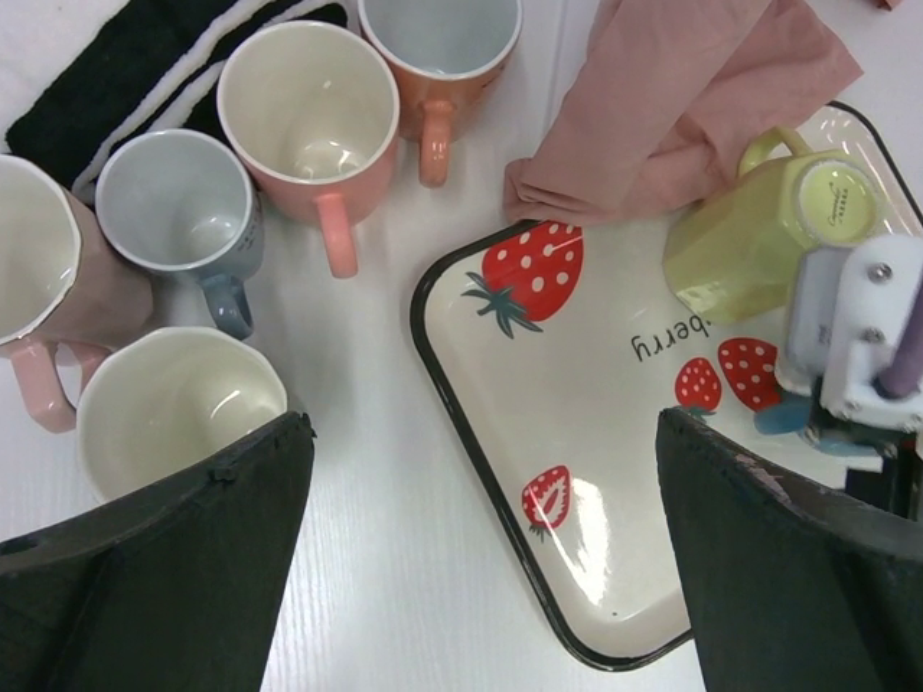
Reading the scene right to left like a line of text, which comes first, the yellow-green mug or the handle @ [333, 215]?
the yellow-green mug
If a laser pointer held at the yellow-green mug put its dot on the handle, in which direction across the image was it shining, left or right?
left
